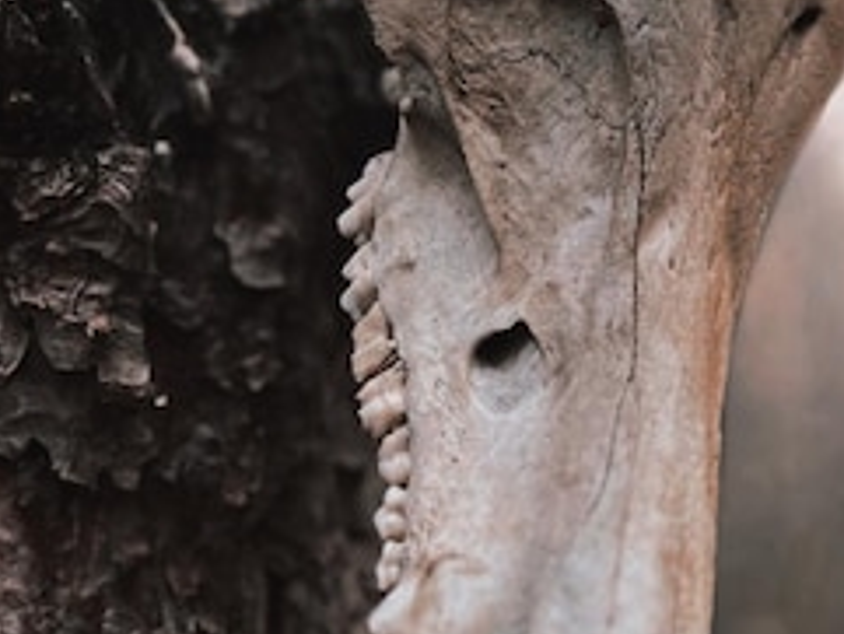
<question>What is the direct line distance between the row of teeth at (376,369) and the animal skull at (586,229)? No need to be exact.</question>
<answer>0.05 metres.</answer>
